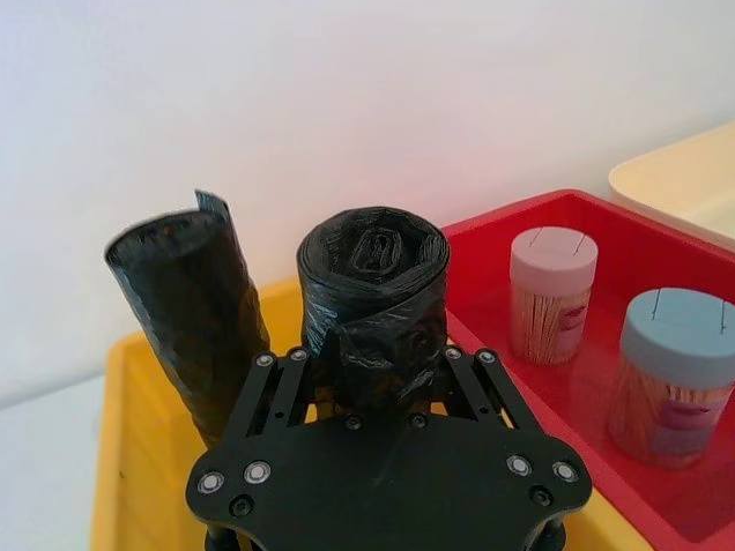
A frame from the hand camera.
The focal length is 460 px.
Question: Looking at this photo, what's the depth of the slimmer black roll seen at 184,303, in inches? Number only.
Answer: 6.7

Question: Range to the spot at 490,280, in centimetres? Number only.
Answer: 37.2

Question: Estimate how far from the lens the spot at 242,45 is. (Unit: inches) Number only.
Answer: 11.9

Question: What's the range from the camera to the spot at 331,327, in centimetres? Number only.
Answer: 12.7

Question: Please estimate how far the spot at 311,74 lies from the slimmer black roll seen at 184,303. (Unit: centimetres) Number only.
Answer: 22.2

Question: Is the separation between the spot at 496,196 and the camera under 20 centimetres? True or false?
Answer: false

